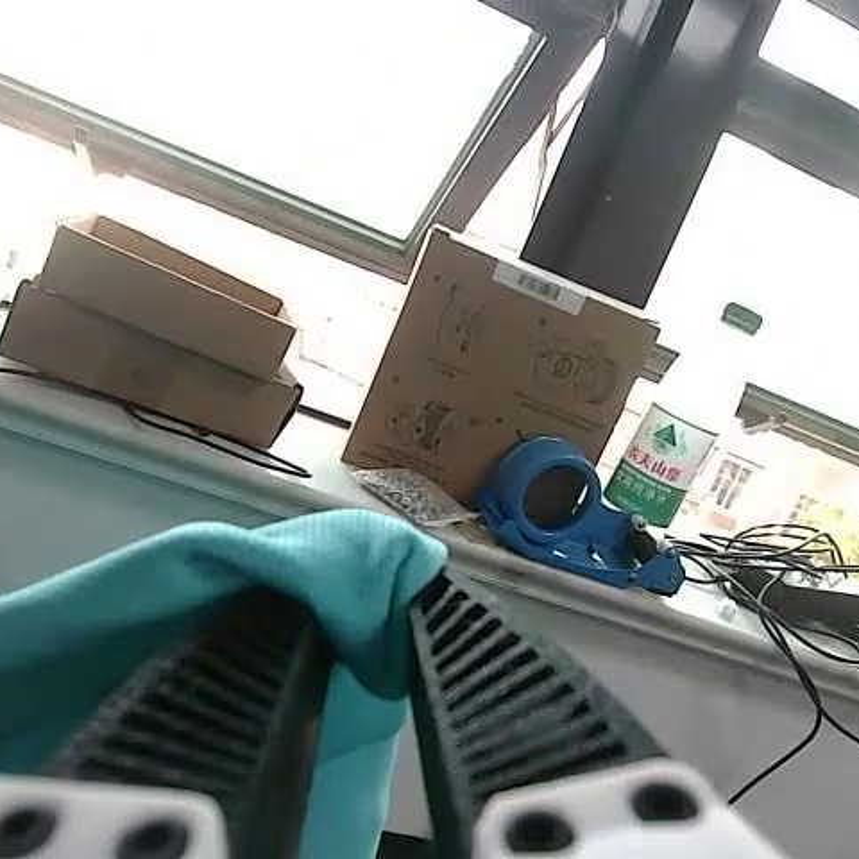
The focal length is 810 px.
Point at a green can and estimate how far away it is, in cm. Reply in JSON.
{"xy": [664, 466], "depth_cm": 73.7}
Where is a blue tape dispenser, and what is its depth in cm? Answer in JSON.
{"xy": [566, 510], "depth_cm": 66.9}
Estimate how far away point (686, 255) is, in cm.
92.6
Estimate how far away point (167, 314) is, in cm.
54.9
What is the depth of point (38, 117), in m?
0.792
